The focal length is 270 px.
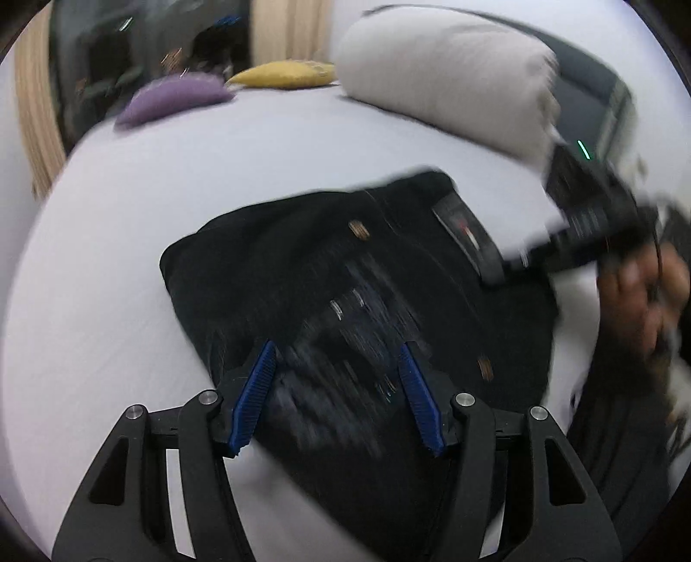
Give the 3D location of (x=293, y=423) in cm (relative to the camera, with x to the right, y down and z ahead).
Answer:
(-2.1, 6.3, 10.6)

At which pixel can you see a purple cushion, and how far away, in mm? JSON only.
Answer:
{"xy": [173, 97], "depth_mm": 545}

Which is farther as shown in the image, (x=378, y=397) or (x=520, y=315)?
(x=520, y=315)

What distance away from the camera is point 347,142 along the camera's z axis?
41.6 cm

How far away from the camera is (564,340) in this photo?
180 mm

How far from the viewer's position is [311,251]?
0.169 m

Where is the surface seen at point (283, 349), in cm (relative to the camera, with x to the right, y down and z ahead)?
(-2.8, 3.3, 12.8)

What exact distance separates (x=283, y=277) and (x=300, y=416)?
8.1 cm

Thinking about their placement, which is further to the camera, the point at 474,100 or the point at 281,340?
the point at 474,100

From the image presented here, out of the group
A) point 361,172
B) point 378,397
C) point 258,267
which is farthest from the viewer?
point 361,172

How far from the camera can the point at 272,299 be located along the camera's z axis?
14.6 cm

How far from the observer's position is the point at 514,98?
358 mm

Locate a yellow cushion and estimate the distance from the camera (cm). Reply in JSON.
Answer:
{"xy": [281, 76], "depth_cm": 77.8}

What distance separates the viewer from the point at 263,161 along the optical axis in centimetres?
34.1

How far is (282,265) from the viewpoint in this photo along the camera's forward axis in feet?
0.528

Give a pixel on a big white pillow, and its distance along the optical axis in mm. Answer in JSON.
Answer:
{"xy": [445, 74], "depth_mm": 417}

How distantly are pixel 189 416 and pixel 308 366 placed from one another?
0.219ft

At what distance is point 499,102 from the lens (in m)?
0.385

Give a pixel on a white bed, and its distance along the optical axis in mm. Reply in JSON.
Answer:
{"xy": [130, 216], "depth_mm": 245}

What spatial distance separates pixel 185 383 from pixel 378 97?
753mm

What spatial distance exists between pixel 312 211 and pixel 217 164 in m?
0.249
